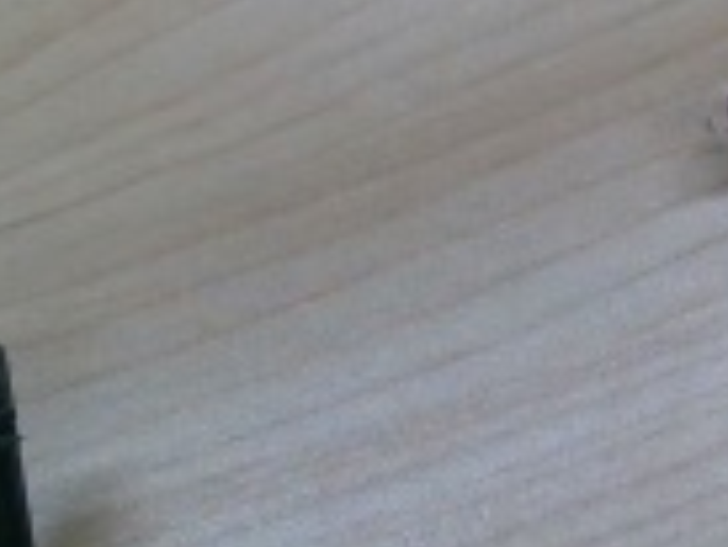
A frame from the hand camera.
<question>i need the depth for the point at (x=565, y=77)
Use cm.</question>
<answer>12</answer>
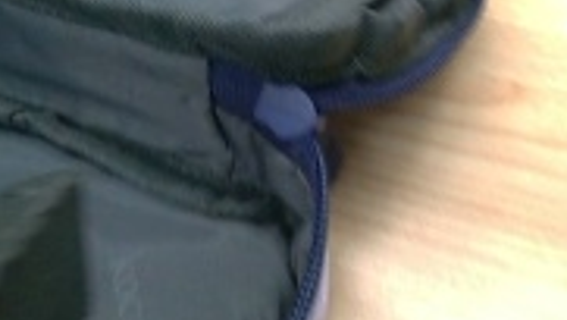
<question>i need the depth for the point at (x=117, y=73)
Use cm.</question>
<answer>16</answer>
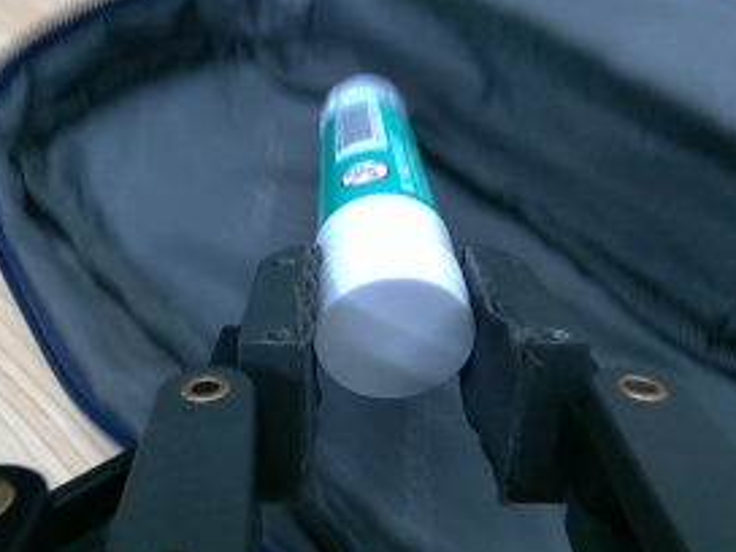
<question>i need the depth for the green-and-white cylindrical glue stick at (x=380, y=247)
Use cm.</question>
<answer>9</answer>
